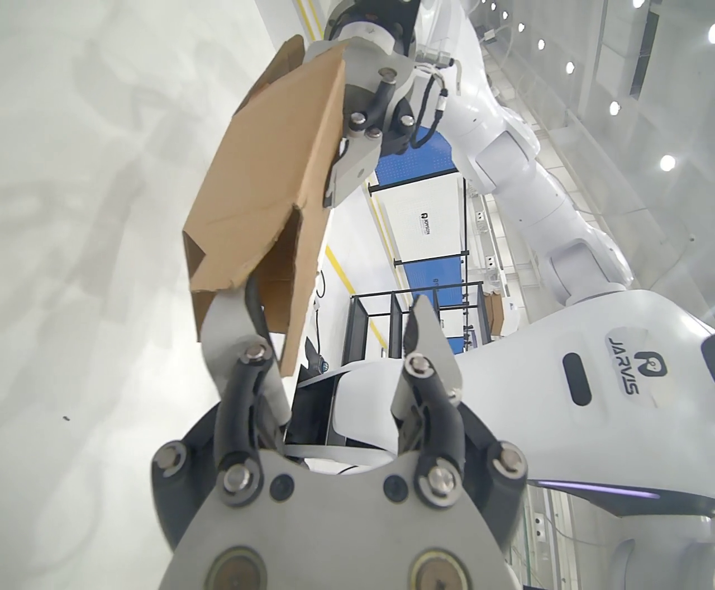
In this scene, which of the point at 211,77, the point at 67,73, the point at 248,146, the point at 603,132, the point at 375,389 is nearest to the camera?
the point at 248,146

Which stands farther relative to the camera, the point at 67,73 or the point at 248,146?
the point at 67,73

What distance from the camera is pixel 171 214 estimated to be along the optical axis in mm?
254

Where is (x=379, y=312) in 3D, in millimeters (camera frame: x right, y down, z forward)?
(402, 135, 2843)

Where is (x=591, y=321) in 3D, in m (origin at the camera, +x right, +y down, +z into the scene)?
(0.344, 0.030, 0.350)

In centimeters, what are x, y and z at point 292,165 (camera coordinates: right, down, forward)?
(-1.9, -5.2, 10.2)

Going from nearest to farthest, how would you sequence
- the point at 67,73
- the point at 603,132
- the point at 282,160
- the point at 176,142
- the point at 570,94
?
the point at 282,160 → the point at 67,73 → the point at 176,142 → the point at 603,132 → the point at 570,94

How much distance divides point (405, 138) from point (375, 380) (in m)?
0.49

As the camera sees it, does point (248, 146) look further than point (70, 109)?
No

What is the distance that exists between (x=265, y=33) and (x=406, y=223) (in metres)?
3.51

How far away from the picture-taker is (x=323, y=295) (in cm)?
195.0

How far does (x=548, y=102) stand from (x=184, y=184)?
6.49m

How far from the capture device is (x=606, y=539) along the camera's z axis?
2.78 metres

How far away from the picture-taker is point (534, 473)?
35.5cm

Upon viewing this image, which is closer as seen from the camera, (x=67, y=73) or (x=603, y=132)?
(x=67, y=73)

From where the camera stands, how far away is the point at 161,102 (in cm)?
24.8

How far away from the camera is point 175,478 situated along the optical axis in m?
0.06

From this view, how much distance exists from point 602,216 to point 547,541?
15.823 ft

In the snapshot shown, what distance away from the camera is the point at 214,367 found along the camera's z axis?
8.8cm

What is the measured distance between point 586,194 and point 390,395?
5.37m

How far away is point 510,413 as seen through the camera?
0.39 meters

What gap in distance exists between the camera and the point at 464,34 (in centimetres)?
22.4

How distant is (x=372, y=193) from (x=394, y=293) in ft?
5.95
